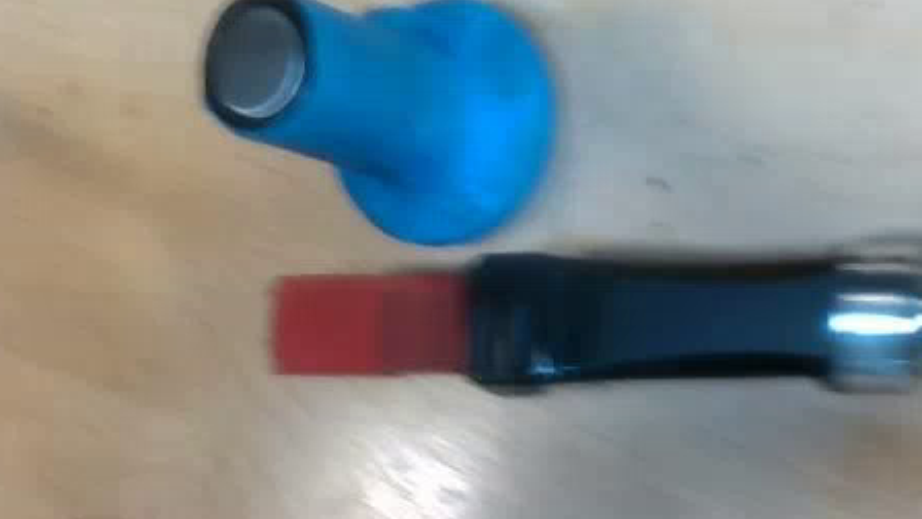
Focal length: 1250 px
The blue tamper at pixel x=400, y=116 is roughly 1.7 inches across.
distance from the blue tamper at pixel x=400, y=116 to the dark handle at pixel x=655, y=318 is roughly 2.5 inches
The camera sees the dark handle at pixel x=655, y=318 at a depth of 9.3 inches.
